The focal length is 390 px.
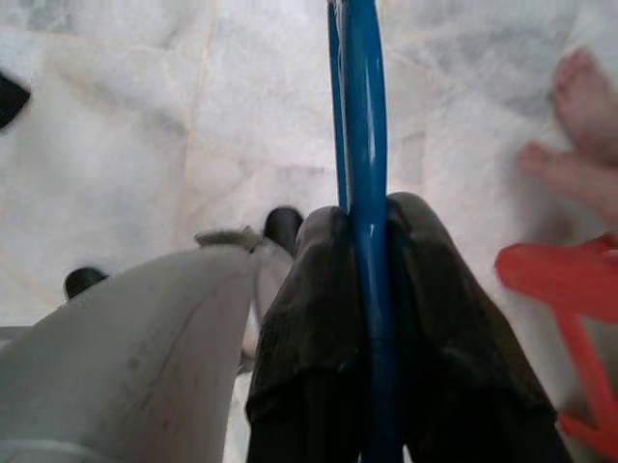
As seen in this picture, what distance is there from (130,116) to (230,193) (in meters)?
0.202

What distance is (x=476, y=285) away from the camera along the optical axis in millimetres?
64

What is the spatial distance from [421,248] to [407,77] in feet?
2.077

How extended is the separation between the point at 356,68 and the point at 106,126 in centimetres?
65.0

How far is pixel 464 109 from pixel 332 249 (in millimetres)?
653

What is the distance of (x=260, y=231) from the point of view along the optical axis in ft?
2.054

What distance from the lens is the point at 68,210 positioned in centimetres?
62.6

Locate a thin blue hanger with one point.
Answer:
(364, 192)

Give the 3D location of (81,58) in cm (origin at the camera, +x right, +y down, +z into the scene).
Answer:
(-36.3, -27.4, 61.7)

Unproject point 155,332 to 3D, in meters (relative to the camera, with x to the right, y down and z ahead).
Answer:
(-0.051, 0.034, 0.130)

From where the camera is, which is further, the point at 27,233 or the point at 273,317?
the point at 27,233

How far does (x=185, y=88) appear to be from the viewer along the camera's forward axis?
2.034 feet

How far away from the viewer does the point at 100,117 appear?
0.620 metres

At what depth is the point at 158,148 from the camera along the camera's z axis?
0.623 m

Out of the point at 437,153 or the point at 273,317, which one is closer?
the point at 273,317

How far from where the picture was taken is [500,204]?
25.49 inches

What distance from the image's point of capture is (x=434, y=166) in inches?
25.22
